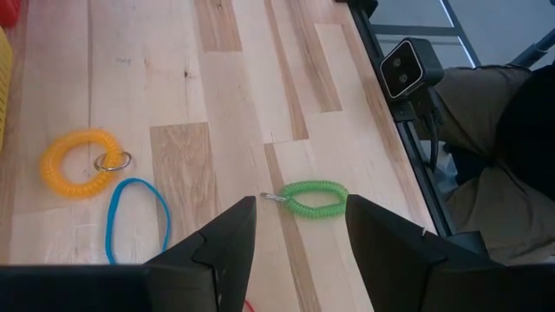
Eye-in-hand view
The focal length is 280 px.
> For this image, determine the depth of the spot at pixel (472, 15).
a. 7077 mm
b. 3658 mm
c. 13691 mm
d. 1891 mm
d. 1891 mm
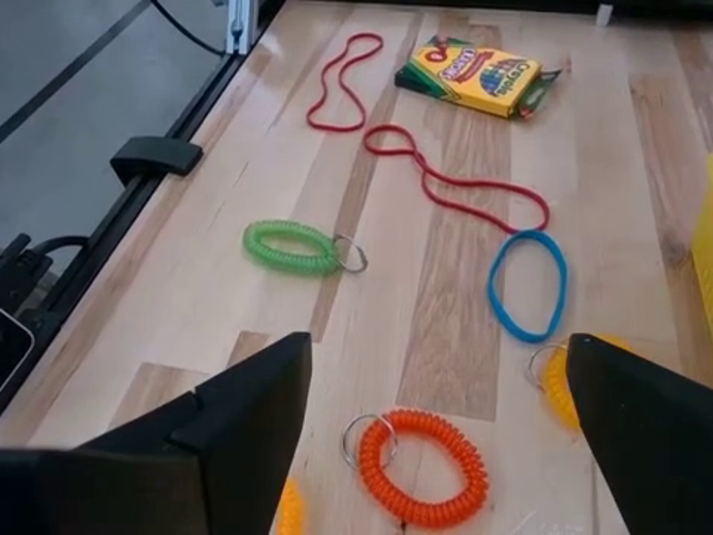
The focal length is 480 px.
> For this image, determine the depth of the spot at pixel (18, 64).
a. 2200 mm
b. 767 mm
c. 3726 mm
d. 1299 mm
a. 2200 mm
